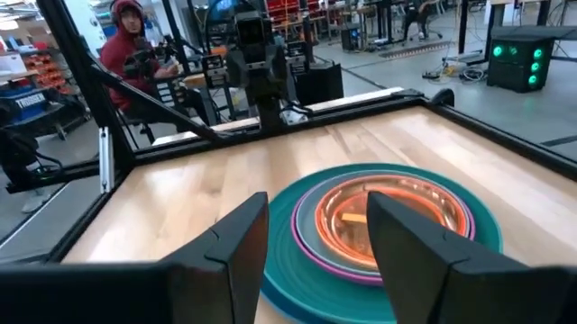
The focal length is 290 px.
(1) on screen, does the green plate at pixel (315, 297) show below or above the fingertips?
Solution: below
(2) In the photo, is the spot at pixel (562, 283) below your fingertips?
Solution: yes
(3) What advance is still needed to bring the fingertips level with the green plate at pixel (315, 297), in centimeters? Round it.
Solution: approx. 10 cm
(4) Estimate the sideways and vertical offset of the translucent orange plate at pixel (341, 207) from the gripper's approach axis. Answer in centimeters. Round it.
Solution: right 5 cm / down 12 cm
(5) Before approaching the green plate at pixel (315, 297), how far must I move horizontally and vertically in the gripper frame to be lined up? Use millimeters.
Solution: right 14 mm / down 145 mm
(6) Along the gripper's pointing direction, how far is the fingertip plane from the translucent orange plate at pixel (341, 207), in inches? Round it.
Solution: approx. 8 in
